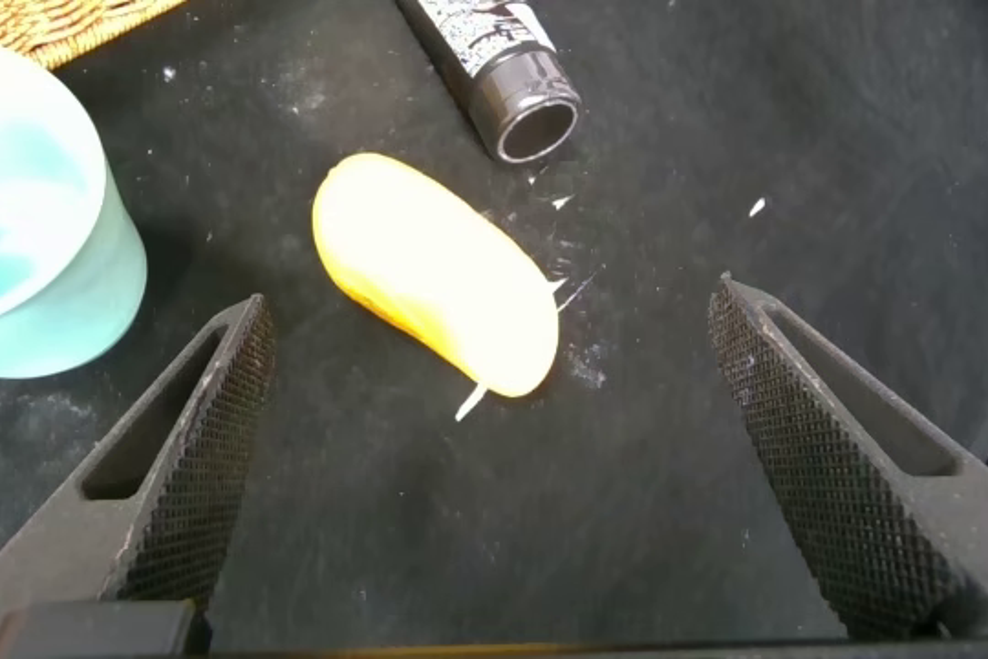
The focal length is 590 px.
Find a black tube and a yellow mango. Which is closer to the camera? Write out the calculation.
Black tube: pixel (483, 37), depth ≈ 27.3 cm
Yellow mango: pixel (419, 257), depth ≈ 22.6 cm
Comparison: 22.6 < 27.3
Closer: yellow mango
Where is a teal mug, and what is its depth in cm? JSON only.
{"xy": [4, 240], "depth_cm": 22.5}
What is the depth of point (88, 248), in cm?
15.2
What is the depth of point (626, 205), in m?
0.32
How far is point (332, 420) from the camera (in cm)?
24.5
